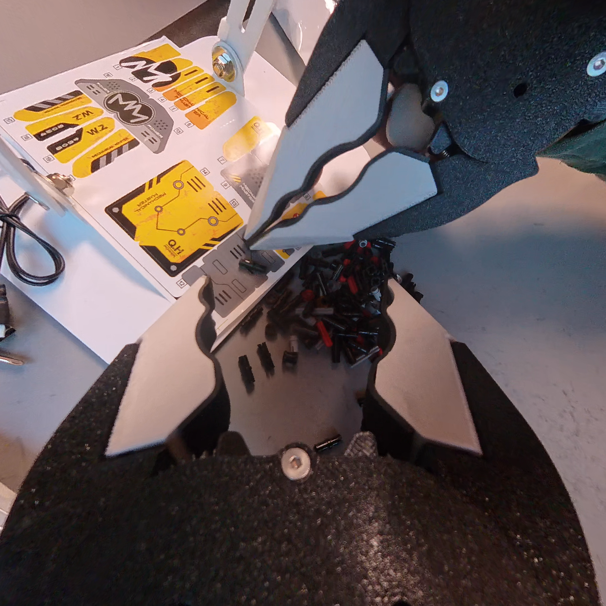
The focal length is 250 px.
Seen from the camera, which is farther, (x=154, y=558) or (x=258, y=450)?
(x=258, y=450)

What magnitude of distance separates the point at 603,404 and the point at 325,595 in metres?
0.28

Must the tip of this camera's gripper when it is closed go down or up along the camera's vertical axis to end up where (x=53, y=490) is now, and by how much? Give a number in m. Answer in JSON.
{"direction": "down", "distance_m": 0.052}

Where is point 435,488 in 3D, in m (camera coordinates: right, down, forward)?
(0.025, 0.035, 0.049)

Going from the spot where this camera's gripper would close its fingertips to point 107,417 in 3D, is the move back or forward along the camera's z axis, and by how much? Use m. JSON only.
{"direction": "back", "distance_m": 0.088}

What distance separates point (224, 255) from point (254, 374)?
0.237 ft

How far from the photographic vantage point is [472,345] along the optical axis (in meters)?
0.19

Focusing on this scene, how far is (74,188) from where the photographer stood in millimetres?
130

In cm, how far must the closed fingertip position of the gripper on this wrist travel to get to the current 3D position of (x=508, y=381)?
16.8

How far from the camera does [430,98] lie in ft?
0.31

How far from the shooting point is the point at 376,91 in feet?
0.32

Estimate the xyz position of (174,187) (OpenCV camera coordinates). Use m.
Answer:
(-0.076, -0.068, 0.150)

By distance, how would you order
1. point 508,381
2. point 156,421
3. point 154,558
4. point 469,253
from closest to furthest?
point 154,558
point 156,421
point 508,381
point 469,253

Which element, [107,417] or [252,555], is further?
[107,417]

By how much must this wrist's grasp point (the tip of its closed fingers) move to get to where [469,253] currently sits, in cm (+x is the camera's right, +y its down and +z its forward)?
(13.5, -2.6, 5.4)

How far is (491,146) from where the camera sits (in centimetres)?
9.3

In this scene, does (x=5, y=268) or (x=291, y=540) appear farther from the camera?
(x=5, y=268)

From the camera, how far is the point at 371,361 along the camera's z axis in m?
0.16

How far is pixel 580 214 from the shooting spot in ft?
0.83

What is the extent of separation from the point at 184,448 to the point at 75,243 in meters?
0.14

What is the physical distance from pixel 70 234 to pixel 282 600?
0.586 feet

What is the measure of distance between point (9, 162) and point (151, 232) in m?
0.06

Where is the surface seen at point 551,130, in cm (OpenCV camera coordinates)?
(8.5, -5.9, 8.7)

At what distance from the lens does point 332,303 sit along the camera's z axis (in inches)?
6.32

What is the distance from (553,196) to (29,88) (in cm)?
42.3

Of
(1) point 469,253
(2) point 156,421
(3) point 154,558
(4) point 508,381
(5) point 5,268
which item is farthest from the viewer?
(1) point 469,253

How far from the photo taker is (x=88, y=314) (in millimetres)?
131
